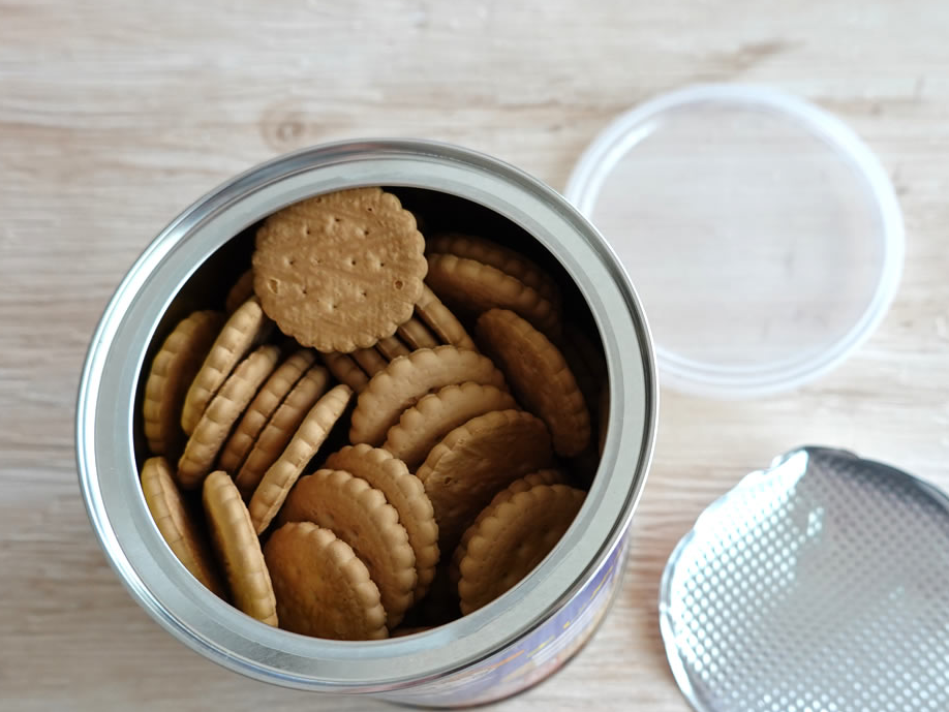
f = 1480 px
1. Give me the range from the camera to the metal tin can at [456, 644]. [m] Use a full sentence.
The z-distance from the camera to the metal tin can at [456, 644] is 0.237 m.
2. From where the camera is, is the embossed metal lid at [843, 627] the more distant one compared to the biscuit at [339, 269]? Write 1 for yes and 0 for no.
1
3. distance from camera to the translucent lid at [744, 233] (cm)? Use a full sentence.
The distance between the lens and the translucent lid at [744, 233] is 34.9 cm.
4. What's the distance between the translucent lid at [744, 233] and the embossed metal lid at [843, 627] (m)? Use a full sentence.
The Euclidean distance from the translucent lid at [744, 233] to the embossed metal lid at [843, 627] measures 0.096 m.
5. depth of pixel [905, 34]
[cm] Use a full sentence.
Pixel [905, 34] appears at a camera distance of 35.1 cm.
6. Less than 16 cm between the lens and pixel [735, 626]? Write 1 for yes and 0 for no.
0
